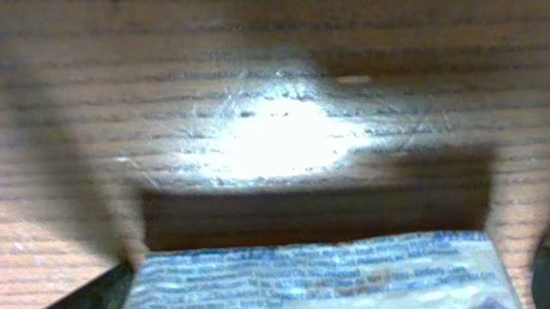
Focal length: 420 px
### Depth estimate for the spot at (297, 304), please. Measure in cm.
7.5 centimetres.

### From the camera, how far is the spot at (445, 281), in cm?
7.3 centimetres.

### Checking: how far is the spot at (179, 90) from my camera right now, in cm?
6.8 centimetres.

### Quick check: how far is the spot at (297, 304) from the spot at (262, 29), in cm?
4.7 centimetres.

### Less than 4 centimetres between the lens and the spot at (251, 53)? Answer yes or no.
No.

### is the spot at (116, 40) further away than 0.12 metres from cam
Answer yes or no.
No.

